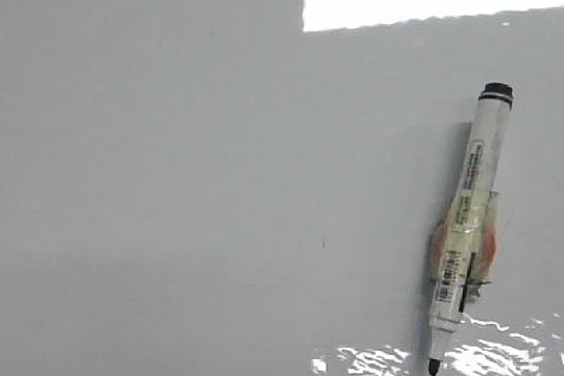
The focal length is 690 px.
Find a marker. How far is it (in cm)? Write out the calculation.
Pixel: (459, 280)
Endpoints: (453, 332), (486, 85)
Apparent size = √((486 - 453)² + (332 - 85)²) = 249 px
True size ≈ 11.4 cm
Distance = focal length · true size / apparent size = 690 · 11.4 / 249 = 31.6 cm
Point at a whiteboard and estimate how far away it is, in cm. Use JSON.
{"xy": [137, 196], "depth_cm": 34.0}
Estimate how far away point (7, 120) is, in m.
0.342
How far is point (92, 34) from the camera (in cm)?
34.7
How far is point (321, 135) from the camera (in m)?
0.343
